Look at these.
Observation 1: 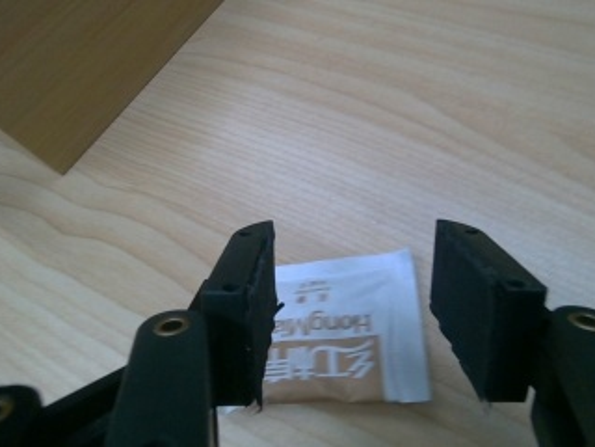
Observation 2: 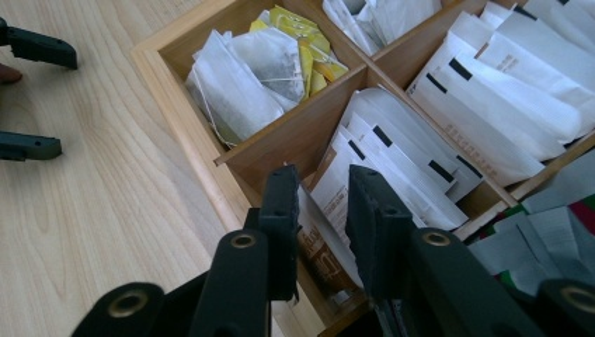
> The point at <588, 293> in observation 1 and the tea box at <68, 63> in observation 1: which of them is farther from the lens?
The tea box at <68, 63> in observation 1
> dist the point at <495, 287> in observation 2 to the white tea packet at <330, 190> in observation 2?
8.5 centimetres
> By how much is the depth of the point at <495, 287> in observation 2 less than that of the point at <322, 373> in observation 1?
7.2 centimetres
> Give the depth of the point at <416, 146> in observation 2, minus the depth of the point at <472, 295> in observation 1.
3.6 centimetres
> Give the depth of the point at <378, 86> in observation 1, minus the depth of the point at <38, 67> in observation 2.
-7.8 centimetres
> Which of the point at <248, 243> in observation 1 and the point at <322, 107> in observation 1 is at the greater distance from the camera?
The point at <322, 107> in observation 1
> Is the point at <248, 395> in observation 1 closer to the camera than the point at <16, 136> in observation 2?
Yep
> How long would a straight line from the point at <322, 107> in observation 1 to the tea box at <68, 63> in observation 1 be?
11.5 centimetres
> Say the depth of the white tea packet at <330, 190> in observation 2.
13.3 centimetres
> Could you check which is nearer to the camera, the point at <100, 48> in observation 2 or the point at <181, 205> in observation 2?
The point at <181, 205> in observation 2
